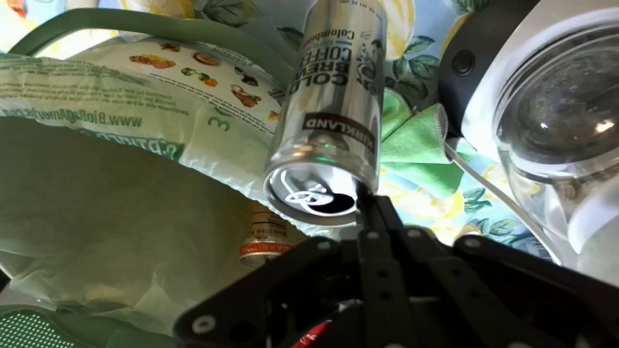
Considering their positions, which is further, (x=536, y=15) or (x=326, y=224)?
(x=536, y=15)

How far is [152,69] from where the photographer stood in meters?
0.259

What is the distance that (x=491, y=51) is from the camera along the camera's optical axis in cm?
30.1

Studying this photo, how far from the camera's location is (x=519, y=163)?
0.354 metres

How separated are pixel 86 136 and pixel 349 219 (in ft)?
0.897

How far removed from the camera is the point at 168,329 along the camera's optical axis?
299mm

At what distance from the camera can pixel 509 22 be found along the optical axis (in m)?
0.291

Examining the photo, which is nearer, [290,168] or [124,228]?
[290,168]

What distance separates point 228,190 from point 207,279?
0.098 metres

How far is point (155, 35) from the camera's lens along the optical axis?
0.295 metres

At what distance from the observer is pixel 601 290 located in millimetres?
97

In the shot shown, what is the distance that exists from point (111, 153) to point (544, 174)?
0.428 metres

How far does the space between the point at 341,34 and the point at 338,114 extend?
5.6 centimetres

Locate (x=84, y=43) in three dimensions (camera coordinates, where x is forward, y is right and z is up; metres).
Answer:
(0.384, -0.247, 0.144)

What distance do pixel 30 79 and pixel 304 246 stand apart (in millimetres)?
184

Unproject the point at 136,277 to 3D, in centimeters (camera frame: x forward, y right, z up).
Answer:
(29.5, -14.7, -8.4)

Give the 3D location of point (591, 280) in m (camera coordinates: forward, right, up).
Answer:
(0.101, 0.079, -0.029)

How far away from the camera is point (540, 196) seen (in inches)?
13.99

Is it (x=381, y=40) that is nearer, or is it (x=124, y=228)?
(x=381, y=40)

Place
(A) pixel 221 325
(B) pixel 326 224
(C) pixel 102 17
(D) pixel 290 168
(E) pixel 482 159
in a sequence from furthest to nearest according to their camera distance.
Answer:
1. (E) pixel 482 159
2. (C) pixel 102 17
3. (B) pixel 326 224
4. (D) pixel 290 168
5. (A) pixel 221 325

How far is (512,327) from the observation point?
0.075m

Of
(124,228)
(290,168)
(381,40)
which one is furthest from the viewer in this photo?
(124,228)

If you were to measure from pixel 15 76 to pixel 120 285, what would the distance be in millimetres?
176
